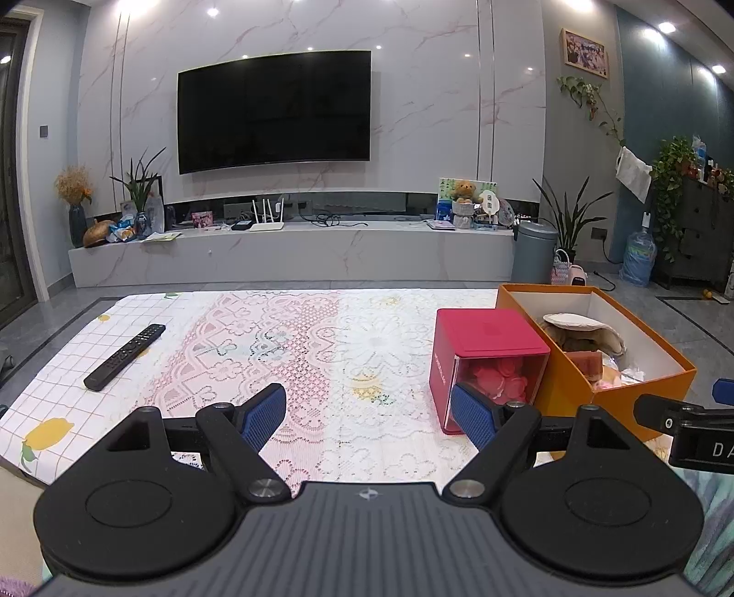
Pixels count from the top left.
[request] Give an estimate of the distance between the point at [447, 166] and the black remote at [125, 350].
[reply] A string stretched from the point at [447, 166] to the black remote at [125, 350] would measure 194.4 centimetres.
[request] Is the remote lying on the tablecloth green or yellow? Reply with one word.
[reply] Black
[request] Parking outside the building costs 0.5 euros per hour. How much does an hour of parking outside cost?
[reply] 0.5 euros
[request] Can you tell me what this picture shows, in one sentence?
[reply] A two-fingered gripper faces a table with a patterned cloth, a remote and two boxes, in a living room with a wall-mounted TV and several plants.
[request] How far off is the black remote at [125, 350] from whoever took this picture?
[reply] From the lens, the black remote at [125, 350] is about 50.6 centimetres away.
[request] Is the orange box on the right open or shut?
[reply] The orange box is open, with things visible inside.
